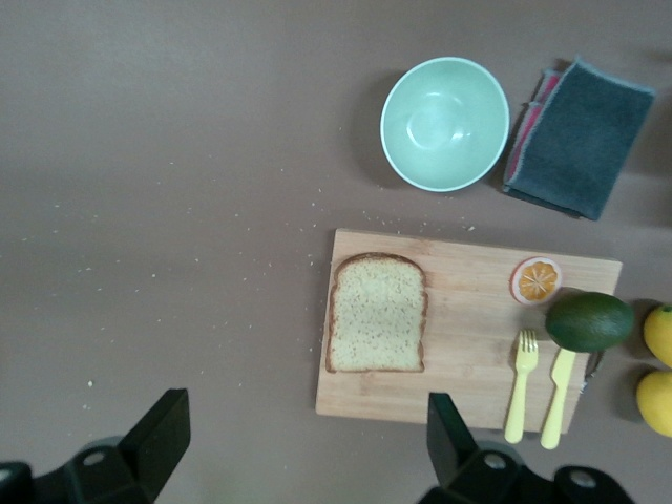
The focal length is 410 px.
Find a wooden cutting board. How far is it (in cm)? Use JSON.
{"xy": [475, 317], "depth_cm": 47.1}
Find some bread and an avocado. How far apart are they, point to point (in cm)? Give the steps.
Bread: at (379, 291), depth ≈ 44.9 cm
Avocado: at (584, 320), depth ≈ 41.6 cm
Gap in the image plane ≈ 21.0 cm
Depth gap = 44.9 - 41.6 = 3.3 cm
Total distance = sqrt(gap in the image plane^2 + depth gap^2) = sqrt(21.0^2 + 3.3^2) = 21.3 cm
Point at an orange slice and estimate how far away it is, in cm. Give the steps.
Pixel: (538, 277)
Opposite edges: (510, 281), (561, 281)
Size in the image = 561 - 510 = 51 px
True size ≈ 5.9 cm
Distance = focal length * true size / size in the image = 410 * 5.9 / 51 = 47.4 cm
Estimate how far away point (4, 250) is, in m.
0.456
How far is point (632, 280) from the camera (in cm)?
47.5
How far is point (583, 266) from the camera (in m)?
0.458
